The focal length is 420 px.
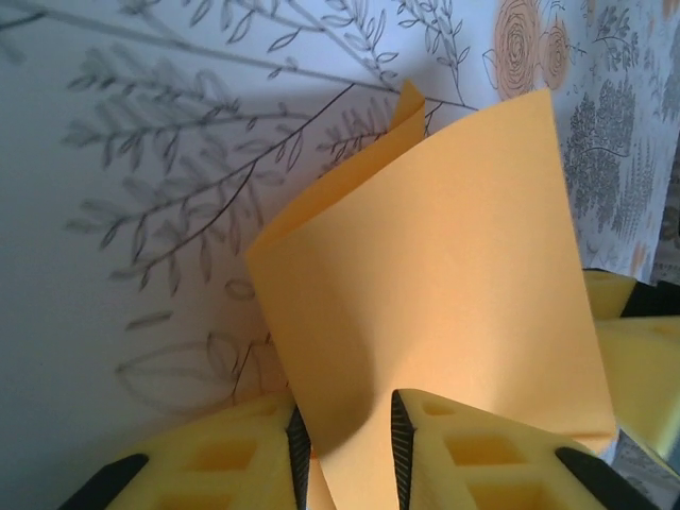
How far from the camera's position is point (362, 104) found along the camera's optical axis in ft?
0.340

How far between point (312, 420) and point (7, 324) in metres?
0.058

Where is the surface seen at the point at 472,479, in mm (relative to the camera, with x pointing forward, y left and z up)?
(57, -18, -31)

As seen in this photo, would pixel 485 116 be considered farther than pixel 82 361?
Yes

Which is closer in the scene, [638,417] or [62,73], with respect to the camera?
[62,73]

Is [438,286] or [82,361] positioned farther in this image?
[438,286]

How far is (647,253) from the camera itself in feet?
1.568

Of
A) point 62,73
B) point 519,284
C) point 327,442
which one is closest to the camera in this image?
point 62,73

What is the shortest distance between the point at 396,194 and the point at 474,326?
4.5 centimetres

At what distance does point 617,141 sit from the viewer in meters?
0.293

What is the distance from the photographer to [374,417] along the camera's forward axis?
9.9cm

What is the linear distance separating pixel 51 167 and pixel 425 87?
9.7 cm

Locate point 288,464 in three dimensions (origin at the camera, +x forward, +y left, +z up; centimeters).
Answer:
(7.3, 1.0, -3.7)

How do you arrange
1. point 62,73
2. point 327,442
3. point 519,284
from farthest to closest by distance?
point 519,284, point 327,442, point 62,73

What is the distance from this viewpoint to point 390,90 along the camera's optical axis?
0.110 metres

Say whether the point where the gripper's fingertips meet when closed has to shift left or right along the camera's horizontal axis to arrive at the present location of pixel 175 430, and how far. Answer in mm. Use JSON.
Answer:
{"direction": "left", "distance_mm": 31}

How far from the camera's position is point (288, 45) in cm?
8.5

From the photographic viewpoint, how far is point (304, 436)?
0.088m

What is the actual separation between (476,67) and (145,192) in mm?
117

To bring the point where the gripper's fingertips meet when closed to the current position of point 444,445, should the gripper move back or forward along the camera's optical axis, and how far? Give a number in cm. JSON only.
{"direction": "back", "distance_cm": 2.8}

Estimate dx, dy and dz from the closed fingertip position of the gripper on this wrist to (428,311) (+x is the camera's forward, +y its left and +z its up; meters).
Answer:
(0.013, -0.020, 0.020)

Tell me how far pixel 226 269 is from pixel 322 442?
0.142 ft

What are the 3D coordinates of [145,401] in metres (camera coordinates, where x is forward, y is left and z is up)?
(0.076, 0.037, -0.027)

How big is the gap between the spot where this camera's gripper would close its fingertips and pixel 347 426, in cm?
0.5

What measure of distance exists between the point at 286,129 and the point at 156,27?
0.030 meters

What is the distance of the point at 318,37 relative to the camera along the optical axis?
0.296ft

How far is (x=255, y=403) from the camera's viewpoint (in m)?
0.082
